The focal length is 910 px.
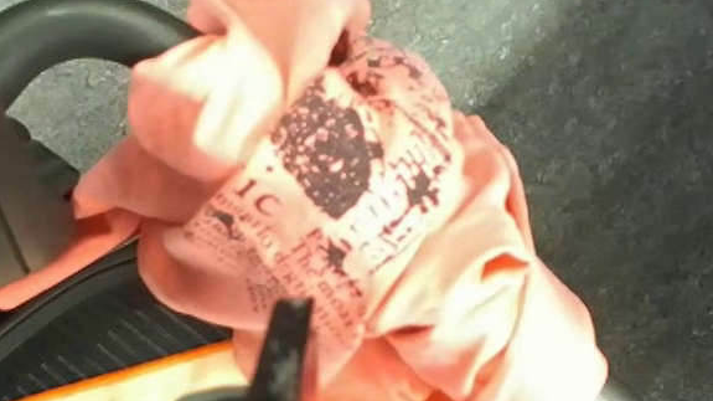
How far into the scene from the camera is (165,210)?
405mm

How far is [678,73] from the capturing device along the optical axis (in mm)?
989

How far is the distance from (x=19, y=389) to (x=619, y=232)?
26.39 inches

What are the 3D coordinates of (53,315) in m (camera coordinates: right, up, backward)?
(-0.185, -0.071, -0.559)

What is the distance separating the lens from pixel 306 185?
30.6cm

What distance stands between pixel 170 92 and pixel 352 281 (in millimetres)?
90

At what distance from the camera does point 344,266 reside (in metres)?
0.31

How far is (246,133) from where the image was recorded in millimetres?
309

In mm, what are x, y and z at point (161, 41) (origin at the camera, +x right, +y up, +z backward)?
(-68, 56, -323)

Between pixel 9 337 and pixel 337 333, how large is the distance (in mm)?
310

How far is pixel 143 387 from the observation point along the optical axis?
557mm

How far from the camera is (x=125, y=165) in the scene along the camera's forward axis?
16.84 inches

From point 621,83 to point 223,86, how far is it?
75.5 cm

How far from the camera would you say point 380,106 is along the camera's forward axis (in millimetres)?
321

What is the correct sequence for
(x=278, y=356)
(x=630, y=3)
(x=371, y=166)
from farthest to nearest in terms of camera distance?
(x=630, y=3)
(x=371, y=166)
(x=278, y=356)

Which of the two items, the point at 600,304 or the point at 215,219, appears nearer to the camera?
the point at 215,219

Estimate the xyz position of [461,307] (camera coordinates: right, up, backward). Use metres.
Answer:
(0.037, -0.038, -0.318)

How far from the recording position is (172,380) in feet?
1.82

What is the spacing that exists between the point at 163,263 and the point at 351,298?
0.545 feet

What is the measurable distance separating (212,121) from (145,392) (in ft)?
0.97

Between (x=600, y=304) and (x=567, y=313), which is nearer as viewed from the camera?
(x=567, y=313)

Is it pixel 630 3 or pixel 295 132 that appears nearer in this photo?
pixel 295 132

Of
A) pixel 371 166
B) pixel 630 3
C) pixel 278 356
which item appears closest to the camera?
pixel 278 356
